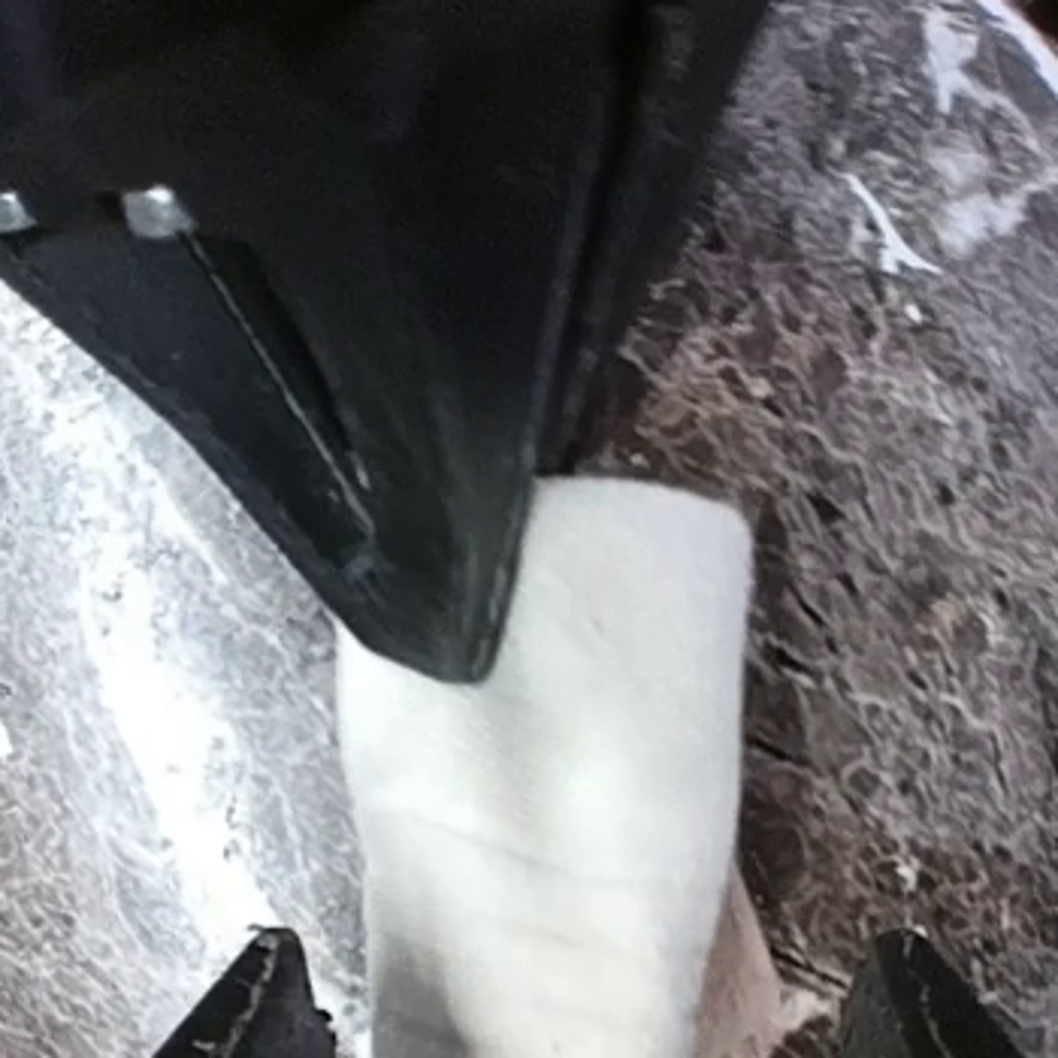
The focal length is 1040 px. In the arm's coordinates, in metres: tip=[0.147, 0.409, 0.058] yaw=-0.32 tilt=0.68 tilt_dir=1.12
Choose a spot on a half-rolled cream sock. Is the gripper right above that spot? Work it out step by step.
Half-rolled cream sock: pixel (545, 811)
Where the gripper would land: (581, 967)
Gap right in the image ≈ -0.003 m
Gap up in the image ≈ 0.014 m
Image right, in the arm's axes = (cos(yaw), sin(yaw)) = (cos(-0.32), sin(-0.32)) = (0.949, -0.315)
Image up, in the arm's axes = (-sin(yaw), cos(yaw)) = (0.315, 0.949)
Move = gap right × image right + gap up × image up = -0.003 × (0.949, -0.315) + 0.014 × (0.315, 0.949) = (0.002, 0.014) m
Target = tip + move = (0.147, 0.409) + (0.002, 0.014) = (0.149, 0.423) m
Distance to move = √(0.002² + 0.014²) = 0.014 m
Lined up (within 0.02 m)? 0.014 < 0.02, so yes
